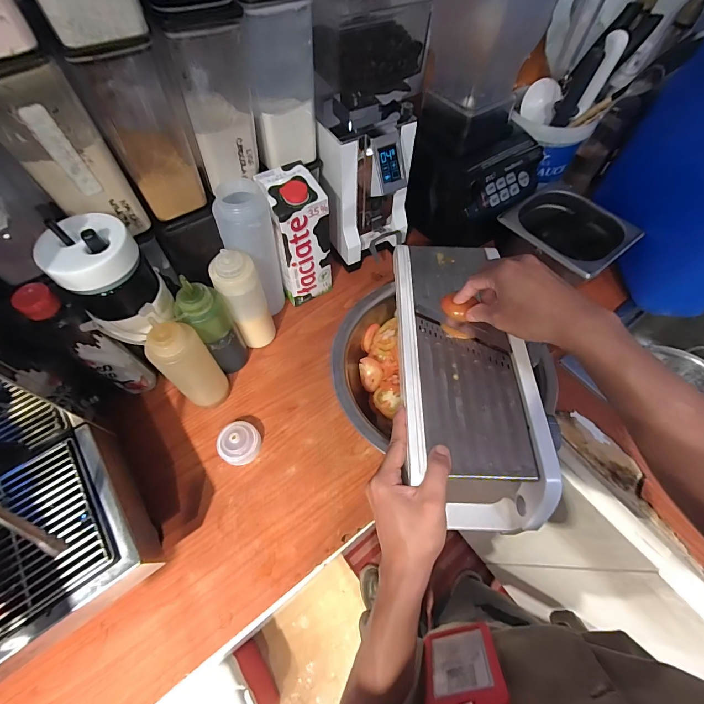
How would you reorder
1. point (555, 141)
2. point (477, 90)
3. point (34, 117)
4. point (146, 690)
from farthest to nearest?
point (555, 141), point (477, 90), point (146, 690), point (34, 117)

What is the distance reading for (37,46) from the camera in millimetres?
280

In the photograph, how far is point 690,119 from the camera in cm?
53.4

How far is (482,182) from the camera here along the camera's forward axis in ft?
1.77

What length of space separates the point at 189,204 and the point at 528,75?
0.67 m

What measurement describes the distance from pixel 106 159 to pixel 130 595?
480 mm

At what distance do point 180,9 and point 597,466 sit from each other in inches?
27.50

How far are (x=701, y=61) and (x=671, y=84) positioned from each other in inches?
1.91

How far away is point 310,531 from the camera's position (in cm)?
43.8

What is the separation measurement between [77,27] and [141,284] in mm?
221

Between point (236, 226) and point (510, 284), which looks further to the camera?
point (236, 226)

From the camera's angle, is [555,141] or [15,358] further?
[555,141]

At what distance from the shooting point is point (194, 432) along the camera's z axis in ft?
1.64

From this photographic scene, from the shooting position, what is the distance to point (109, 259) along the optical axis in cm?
35.7

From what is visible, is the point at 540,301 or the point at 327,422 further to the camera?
the point at 327,422

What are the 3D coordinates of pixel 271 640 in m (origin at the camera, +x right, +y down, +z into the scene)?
(-0.252, 0.900, 1.097)

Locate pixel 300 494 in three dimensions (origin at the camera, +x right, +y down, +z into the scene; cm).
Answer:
(-6.8, 18.6, 46.0)

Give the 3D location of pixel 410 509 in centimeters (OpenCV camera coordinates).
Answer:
(5.3, 14.3, 31.9)

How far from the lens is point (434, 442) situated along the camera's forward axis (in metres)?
0.35

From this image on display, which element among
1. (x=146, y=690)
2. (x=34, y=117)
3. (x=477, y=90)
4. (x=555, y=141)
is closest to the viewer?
(x=34, y=117)

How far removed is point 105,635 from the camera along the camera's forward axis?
388 mm

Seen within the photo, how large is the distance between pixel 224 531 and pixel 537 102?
2.695 feet

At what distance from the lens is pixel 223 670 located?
32.75 inches
